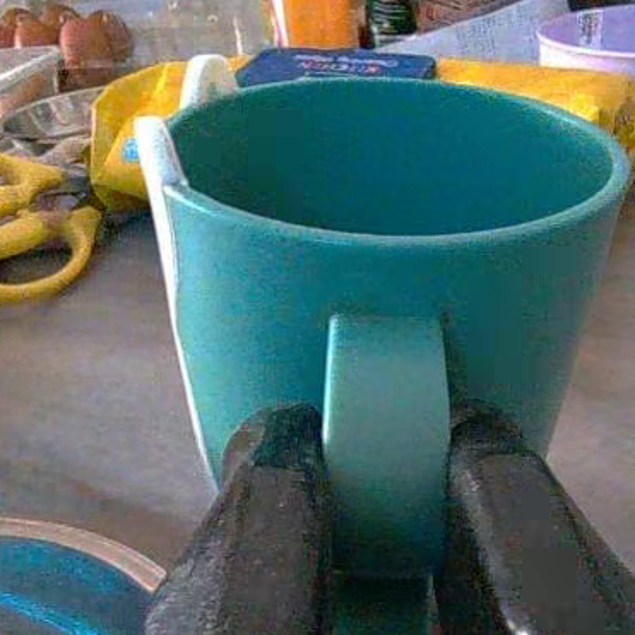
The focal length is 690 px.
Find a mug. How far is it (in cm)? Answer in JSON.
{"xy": [385, 247], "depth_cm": 8.3}
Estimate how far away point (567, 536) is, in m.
0.065
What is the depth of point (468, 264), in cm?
8.6
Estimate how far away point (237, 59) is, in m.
0.343
